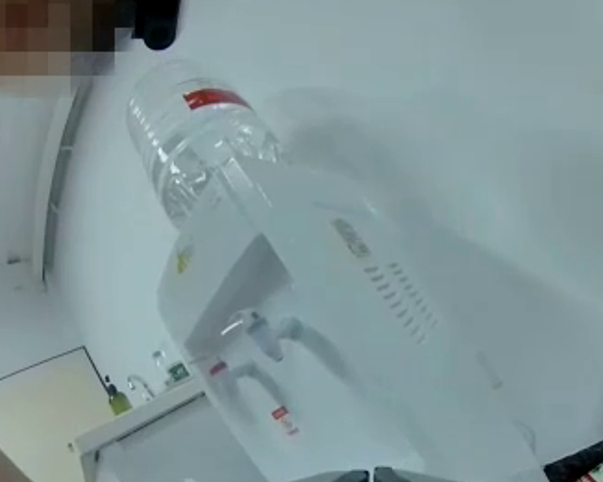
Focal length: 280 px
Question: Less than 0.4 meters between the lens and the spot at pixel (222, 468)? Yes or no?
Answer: no

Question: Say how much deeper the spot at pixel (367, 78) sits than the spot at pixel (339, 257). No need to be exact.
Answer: ~0.30 meters

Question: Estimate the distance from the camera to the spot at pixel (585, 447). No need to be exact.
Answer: ~0.28 meters

